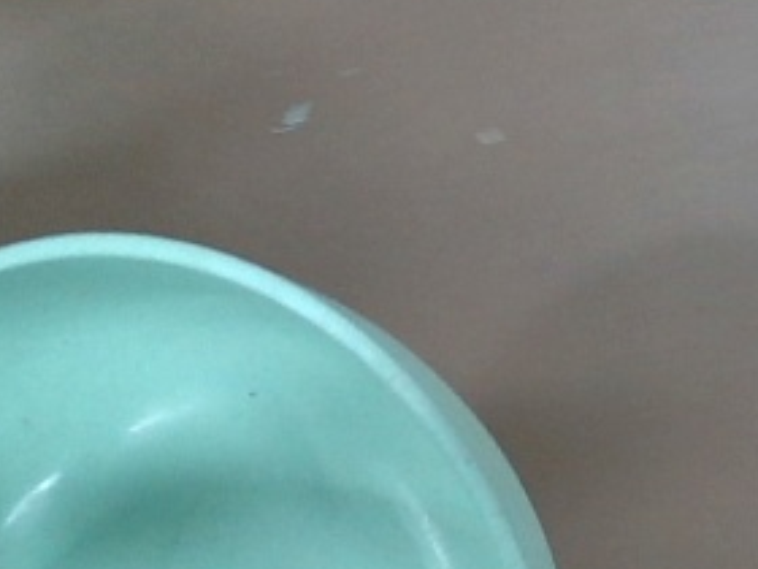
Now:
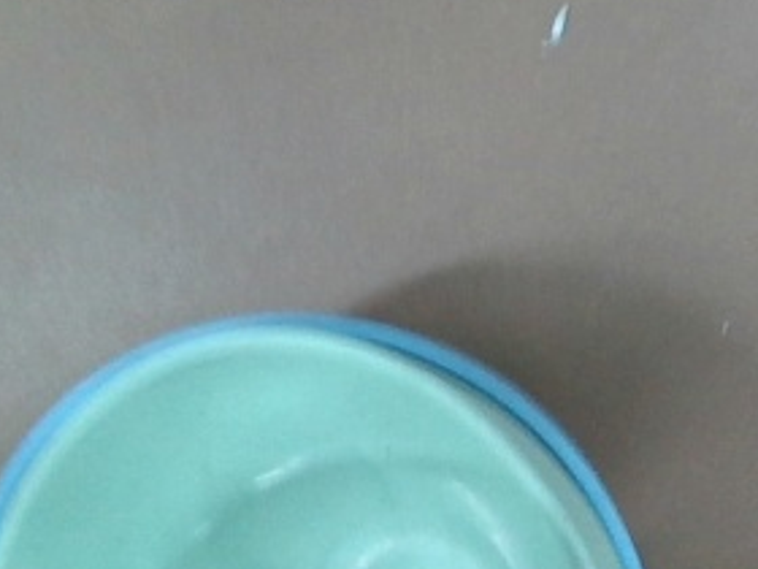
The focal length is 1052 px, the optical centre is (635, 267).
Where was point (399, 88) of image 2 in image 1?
[171, 136]
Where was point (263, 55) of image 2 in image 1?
[72, 98]
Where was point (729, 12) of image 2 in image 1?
[424, 110]
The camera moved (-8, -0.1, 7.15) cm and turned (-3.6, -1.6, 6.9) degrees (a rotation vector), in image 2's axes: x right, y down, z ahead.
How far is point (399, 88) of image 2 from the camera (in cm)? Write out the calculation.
In image 1: (171, 136)
Lens distortion: small
With the camera's turn undone = (171, 136) rotated by (3.6, 1.6, -6.9) degrees = (186, 125)
Disparity in x = 186 - 399 = -213 px
Pixels from centre = 186 - 635 = -449 px
Depth = (focal length · move right - pixels from centre · move ahead) / disparity = (1052 · (-8) - (-449) · 7.15) / (-213) = (-8416 - (-3210.35)) / (-213) = -5205.65 / (-213) = 24.4 cm
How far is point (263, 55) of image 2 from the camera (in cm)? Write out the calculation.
In image 1: (72, 98)
Lens distortion: small
With the camera's turn undone = (72, 98) rotated by (3.6, 1.6, -6.9) degrees = (84, 100)
Disparity in x = 84 - 263 = -179 px
Pixels from centre = 84 - 635 = -551 px
Depth = (focal length · move right - pixels from centre · move ahead) / disparity = (1052 · (-8) - (-551) · 7.15) / (-179) = (-8416 - (-3939.65)) / (-179) = -4476.35 / (-179) = 25.0 cm
